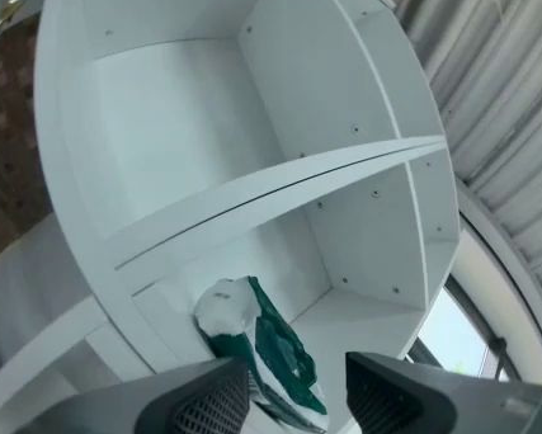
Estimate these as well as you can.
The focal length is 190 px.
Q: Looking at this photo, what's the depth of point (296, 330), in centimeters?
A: 34.5 centimeters
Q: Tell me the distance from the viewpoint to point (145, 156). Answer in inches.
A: 11.4 inches
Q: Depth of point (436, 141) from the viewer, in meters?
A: 0.304 meters
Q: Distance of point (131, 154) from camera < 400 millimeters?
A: yes
